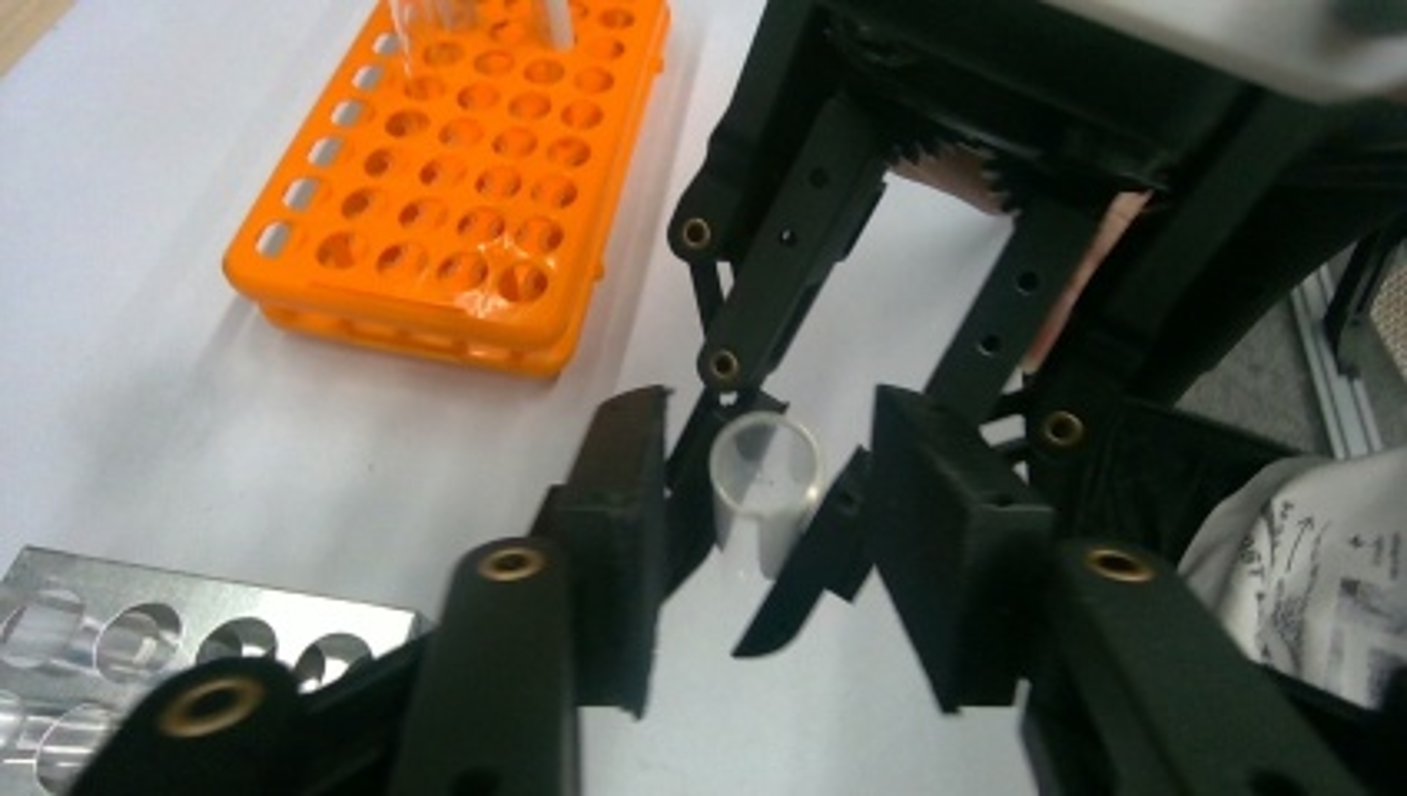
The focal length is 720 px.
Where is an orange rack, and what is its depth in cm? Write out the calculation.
Pixel: (416, 247)
Edges: (310, 118), (613, 204)
Apparent size = √((613 − 310)² + (204 − 118)²) = 315 px
Actual size ≈ 12.6 cm
Depth = focal length × actual size / apparent size = 720 × 12.6 / 315 = 28.8 cm
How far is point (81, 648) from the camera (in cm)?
16.9
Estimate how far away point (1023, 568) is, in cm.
7.2
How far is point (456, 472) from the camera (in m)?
0.274
